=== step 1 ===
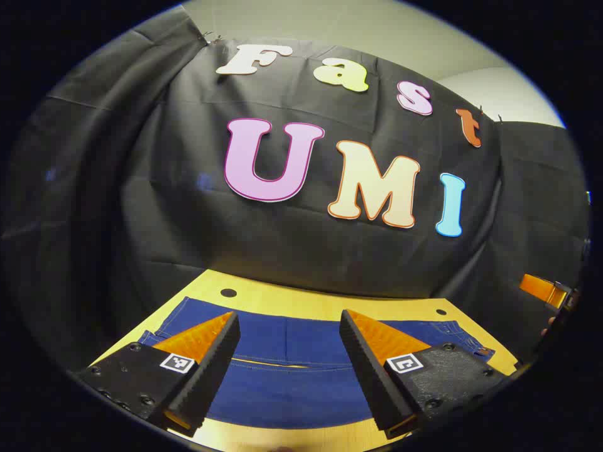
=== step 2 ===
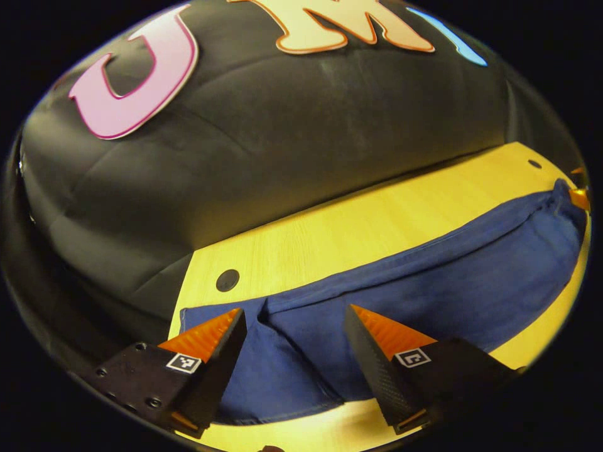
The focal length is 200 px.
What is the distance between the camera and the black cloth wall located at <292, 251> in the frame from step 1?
0.626 m
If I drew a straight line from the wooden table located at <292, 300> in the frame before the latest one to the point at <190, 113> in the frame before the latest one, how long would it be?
0.756 m
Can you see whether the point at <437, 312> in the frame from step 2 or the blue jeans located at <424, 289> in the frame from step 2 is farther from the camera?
the blue jeans located at <424, 289> in the frame from step 2
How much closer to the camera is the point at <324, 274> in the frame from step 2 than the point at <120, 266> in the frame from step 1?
0.284 m
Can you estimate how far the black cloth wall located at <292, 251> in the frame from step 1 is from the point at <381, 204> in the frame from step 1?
0.333 m
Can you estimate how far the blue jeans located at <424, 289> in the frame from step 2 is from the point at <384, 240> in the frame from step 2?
0.103 m
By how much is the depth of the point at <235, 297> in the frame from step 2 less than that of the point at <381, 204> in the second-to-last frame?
0.331 m
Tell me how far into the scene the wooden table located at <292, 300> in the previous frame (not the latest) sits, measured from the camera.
0.573 m
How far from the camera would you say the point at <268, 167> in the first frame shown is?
0.556 m
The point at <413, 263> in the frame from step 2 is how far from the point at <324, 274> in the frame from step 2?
0.120 m
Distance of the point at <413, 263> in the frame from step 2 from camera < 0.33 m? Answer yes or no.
yes
